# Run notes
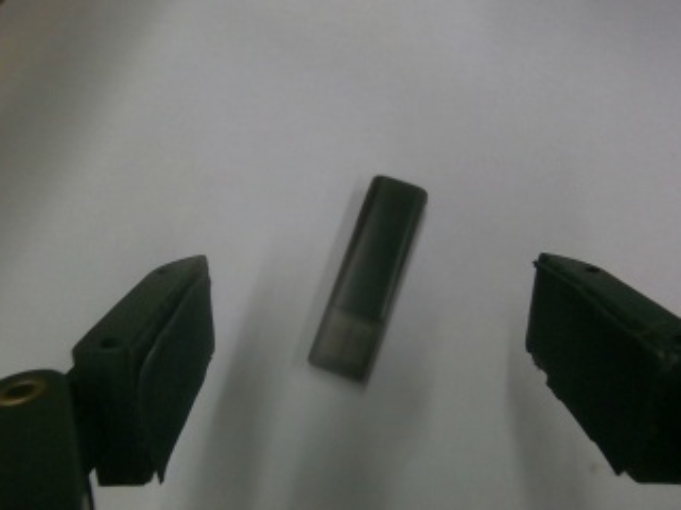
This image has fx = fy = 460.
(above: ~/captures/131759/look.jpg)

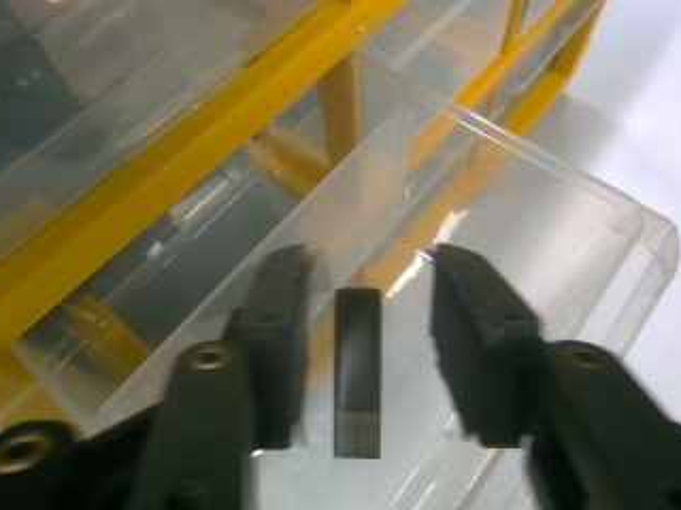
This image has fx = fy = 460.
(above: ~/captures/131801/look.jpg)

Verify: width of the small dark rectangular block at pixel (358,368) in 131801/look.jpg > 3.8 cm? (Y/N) N
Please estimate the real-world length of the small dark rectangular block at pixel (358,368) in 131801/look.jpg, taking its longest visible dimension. around 5.9 cm
